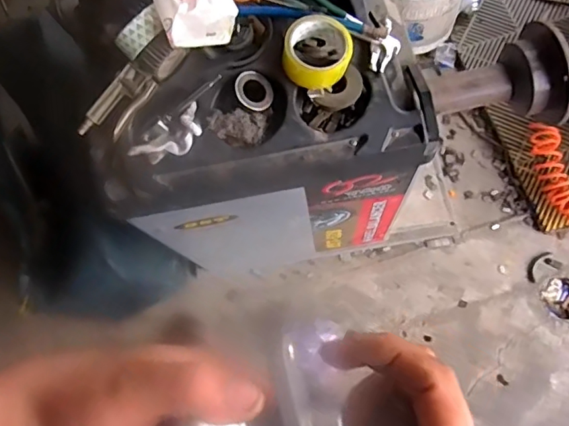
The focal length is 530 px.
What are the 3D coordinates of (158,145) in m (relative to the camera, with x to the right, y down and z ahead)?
(-0.182, -0.098, 0.736)

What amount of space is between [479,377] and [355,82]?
34.11 inches

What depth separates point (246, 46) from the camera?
2.374 feet

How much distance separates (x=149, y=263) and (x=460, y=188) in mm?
833

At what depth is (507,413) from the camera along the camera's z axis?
1344 millimetres

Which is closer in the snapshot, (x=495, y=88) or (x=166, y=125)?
(x=166, y=125)

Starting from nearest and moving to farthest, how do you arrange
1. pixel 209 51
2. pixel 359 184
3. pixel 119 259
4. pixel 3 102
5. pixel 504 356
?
1. pixel 209 51
2. pixel 359 184
3. pixel 119 259
4. pixel 3 102
5. pixel 504 356

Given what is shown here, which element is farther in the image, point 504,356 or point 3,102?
point 504,356

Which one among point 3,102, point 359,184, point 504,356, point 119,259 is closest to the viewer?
point 359,184

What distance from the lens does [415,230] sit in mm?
1402

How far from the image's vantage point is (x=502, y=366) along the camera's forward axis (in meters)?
1.314

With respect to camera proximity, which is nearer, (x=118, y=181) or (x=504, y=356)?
(x=118, y=181)

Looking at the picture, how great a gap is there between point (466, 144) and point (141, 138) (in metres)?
1.034

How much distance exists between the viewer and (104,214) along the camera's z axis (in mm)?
1061

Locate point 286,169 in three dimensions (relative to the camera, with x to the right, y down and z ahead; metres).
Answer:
(-0.001, -0.065, 0.749)

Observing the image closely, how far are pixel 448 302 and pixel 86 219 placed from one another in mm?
881

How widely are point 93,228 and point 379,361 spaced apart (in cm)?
86.4

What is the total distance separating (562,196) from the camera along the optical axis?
138.7 centimetres

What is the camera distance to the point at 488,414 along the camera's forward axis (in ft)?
4.331

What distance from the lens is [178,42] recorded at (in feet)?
2.210

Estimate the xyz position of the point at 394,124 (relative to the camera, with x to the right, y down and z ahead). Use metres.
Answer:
(0.147, -0.124, 0.729)

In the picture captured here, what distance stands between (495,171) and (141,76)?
41.36 inches

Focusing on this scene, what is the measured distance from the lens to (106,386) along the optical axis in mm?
271
